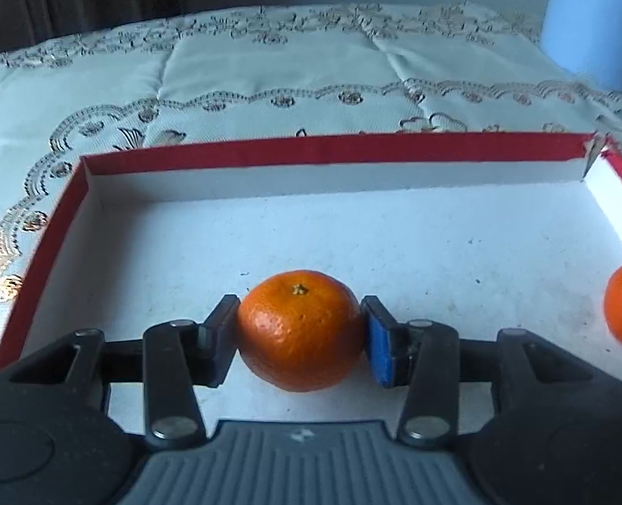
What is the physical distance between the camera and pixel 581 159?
0.234 meters

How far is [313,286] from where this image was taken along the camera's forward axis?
135 millimetres

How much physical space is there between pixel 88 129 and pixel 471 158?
275 millimetres

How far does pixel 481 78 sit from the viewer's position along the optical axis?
1.149 ft

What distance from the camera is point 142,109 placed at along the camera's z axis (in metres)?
0.309

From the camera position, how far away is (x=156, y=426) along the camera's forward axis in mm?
64

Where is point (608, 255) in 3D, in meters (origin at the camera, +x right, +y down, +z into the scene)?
(0.170, 0.007, 0.205)

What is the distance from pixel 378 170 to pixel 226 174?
0.082 meters

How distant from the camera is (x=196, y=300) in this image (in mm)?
190

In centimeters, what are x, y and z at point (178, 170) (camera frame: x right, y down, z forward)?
(-7.1, -4.3, 22.0)

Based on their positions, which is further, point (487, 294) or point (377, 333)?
point (487, 294)

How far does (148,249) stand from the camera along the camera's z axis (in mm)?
209

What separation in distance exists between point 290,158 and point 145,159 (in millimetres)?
78

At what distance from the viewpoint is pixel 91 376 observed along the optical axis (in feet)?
0.255

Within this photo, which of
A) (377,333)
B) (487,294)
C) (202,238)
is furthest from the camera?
(202,238)

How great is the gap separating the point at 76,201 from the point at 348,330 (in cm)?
15.7

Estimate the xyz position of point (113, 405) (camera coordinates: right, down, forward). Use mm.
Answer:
(-77, 63, 151)

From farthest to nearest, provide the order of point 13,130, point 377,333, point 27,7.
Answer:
point 27,7 > point 13,130 > point 377,333

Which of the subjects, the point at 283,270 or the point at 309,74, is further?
the point at 309,74

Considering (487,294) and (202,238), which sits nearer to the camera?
(487,294)

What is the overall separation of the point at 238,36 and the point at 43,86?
0.212 metres

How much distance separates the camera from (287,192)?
0.765 ft

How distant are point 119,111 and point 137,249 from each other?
0.531ft
